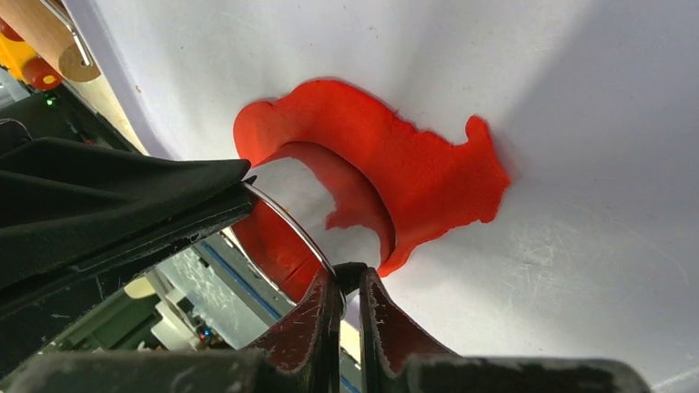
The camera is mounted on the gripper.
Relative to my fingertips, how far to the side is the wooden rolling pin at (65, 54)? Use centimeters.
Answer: 17.1 centimeters left
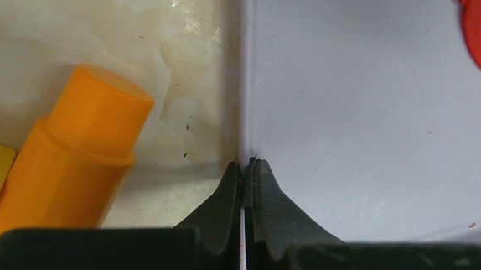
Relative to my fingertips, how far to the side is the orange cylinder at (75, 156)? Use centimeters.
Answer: 4.9 centimeters left
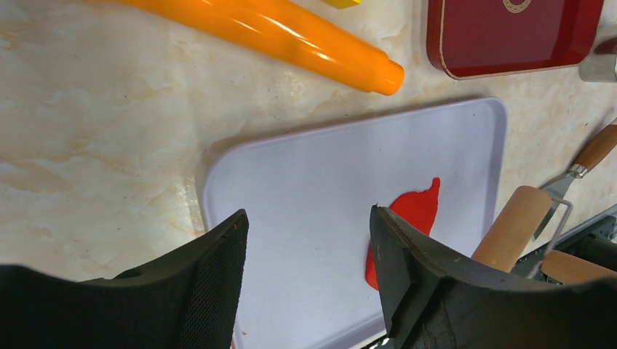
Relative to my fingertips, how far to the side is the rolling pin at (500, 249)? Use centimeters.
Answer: 15.8 centimeters right
